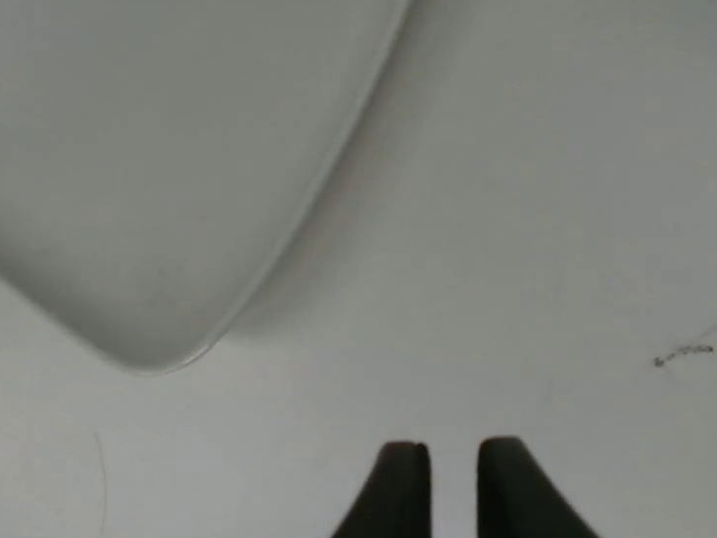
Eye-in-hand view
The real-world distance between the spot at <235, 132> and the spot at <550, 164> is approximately 10.8 cm.
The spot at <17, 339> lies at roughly 36.0 cm from the camera.
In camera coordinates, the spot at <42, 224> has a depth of 34.3 cm.
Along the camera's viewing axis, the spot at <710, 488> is 24.4 cm out.
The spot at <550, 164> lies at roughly 26.3 cm from the camera.
